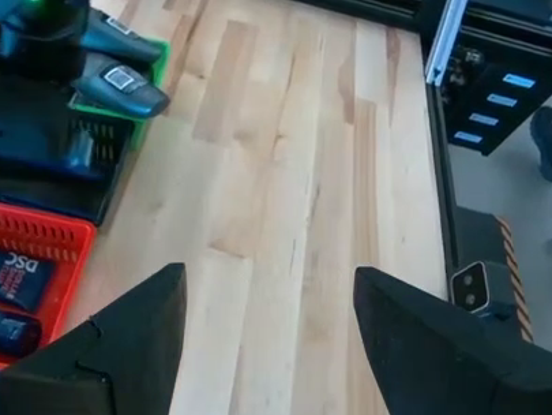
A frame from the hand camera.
farther one between the spot at 420,197 and the spot at 331,10 = spot at 331,10
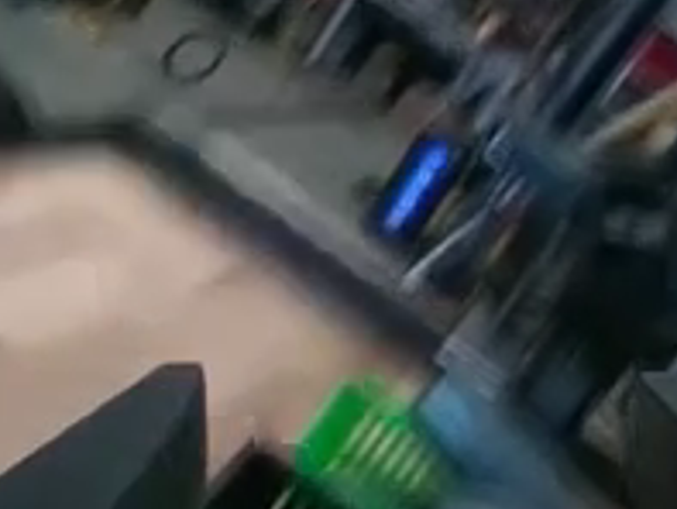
farther one between the spot at 115,245 and the spot at 39,472 = spot at 115,245
